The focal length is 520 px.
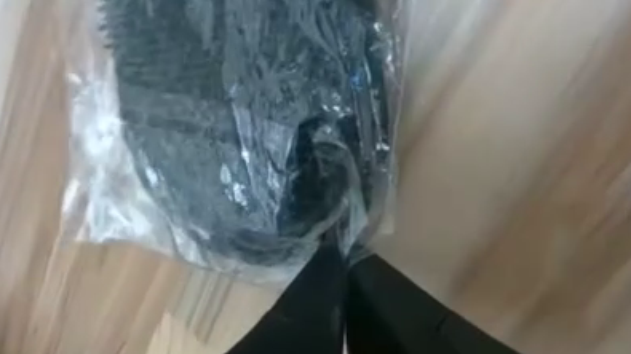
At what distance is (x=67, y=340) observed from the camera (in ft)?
0.536

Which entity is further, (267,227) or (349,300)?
(267,227)

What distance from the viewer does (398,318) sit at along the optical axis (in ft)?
0.240

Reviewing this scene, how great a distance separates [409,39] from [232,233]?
6.0 centimetres

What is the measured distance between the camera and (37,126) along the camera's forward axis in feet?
0.492

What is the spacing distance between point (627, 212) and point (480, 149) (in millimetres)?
28

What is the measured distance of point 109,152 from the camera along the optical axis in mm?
139

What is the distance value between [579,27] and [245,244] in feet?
0.270

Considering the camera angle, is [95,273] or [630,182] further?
[95,273]

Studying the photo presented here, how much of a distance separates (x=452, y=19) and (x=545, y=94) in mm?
22

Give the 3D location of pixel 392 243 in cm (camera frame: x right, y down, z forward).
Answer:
(1.6, 1.4, 11.3)

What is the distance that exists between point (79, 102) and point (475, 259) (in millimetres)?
111

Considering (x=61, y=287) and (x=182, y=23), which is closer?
(x=182, y=23)

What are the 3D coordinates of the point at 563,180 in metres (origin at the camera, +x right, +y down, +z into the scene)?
(0.046, 0.001, 0.097)

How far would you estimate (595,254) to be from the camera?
97 millimetres

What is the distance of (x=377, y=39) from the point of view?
0.338ft

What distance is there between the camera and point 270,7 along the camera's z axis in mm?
109

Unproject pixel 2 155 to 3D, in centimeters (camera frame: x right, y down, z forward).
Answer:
(-9.8, -0.7, 15.9)

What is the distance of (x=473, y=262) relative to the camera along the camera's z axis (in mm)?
106

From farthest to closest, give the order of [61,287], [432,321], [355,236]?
[61,287]
[355,236]
[432,321]

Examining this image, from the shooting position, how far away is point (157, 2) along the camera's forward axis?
0.122 m

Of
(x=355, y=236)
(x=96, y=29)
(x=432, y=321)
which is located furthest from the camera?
(x=96, y=29)

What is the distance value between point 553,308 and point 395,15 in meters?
0.065
